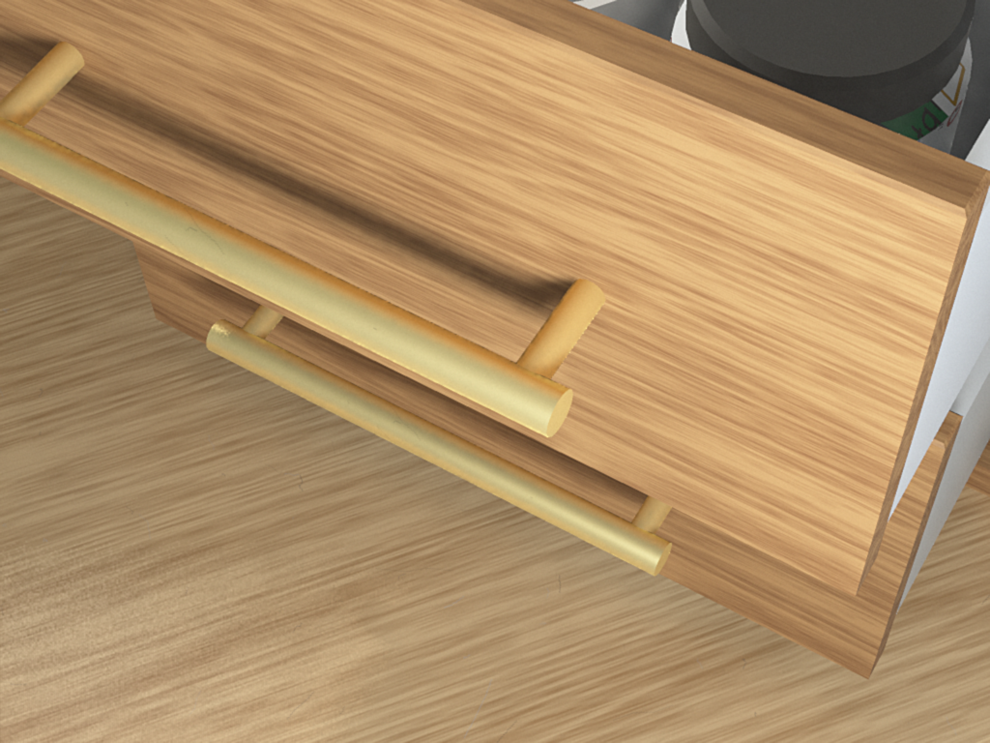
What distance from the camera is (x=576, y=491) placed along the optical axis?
60.0 cm

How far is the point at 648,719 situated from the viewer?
1.972 ft

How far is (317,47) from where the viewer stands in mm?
379

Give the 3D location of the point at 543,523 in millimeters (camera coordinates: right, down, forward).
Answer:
(17, 54, 644)

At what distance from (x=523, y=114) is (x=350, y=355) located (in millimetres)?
266

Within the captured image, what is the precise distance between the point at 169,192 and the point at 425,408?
6.84 inches

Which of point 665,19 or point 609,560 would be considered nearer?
point 665,19

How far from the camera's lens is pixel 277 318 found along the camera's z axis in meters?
0.588

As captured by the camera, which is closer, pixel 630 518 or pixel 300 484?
pixel 630 518

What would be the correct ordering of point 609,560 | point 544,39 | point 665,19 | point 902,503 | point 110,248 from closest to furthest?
point 544,39, point 665,19, point 902,503, point 609,560, point 110,248

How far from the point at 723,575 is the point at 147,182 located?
23.3 centimetres

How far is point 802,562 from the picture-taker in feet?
1.404

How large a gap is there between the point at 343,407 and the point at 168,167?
0.437 feet

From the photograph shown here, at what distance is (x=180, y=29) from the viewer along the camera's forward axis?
1.318 feet

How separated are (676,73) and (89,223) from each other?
43.9 cm

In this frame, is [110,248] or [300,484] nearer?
[300,484]

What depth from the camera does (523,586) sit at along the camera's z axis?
24.79 inches

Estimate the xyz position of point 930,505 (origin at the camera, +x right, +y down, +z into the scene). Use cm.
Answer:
(12.1, 3.7, 50.9)

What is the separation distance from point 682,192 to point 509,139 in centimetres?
3.9

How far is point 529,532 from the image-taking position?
64.2 cm

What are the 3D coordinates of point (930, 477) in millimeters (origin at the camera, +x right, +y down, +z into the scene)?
(116, 28, 486)

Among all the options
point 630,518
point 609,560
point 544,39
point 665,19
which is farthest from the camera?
point 609,560

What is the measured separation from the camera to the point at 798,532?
1.375 ft
